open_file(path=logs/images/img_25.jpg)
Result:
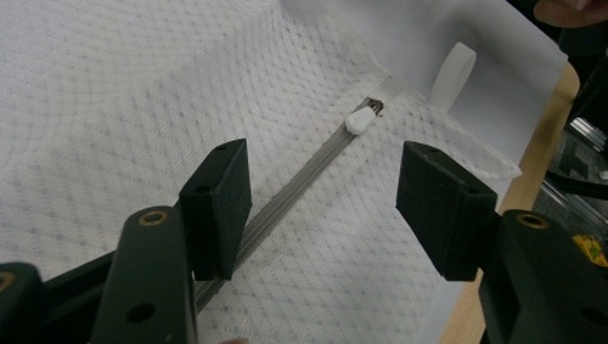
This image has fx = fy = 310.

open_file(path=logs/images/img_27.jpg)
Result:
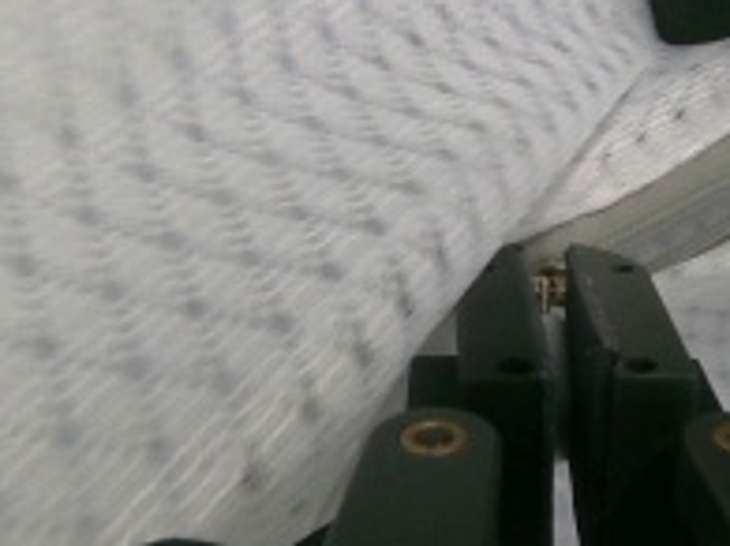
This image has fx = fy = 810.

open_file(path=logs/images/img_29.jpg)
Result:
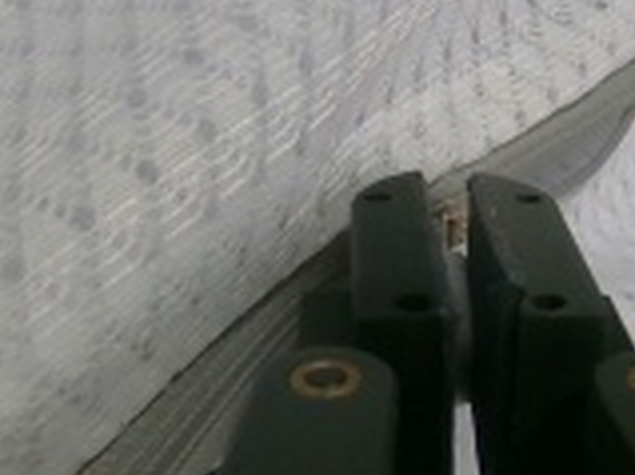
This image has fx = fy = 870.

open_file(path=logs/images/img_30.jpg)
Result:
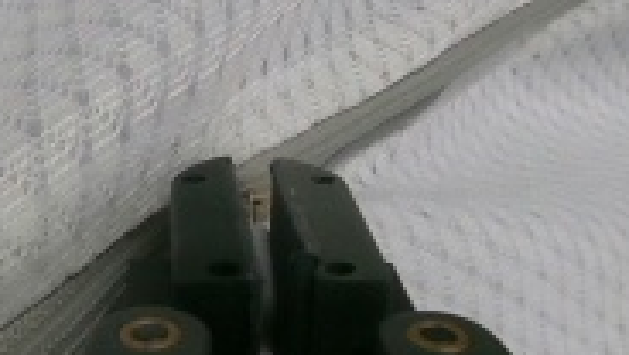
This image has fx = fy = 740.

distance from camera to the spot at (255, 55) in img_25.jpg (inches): 6
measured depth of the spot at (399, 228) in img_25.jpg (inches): 6
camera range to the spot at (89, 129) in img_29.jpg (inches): 4
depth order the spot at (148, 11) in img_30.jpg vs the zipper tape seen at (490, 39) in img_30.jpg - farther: zipper tape seen at (490, 39) in img_30.jpg
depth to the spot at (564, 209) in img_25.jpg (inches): 45
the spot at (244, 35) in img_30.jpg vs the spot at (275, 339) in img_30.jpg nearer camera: spot at (275, 339) in img_30.jpg
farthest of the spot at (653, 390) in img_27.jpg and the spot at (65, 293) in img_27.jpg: spot at (65, 293) in img_27.jpg
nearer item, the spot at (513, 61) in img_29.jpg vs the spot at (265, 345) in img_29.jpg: spot at (265, 345) in img_29.jpg
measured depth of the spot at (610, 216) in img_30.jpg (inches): 8
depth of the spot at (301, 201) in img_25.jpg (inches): 6
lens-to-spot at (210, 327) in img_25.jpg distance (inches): 5
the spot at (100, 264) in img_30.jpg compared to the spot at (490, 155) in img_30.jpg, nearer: spot at (100, 264) in img_30.jpg
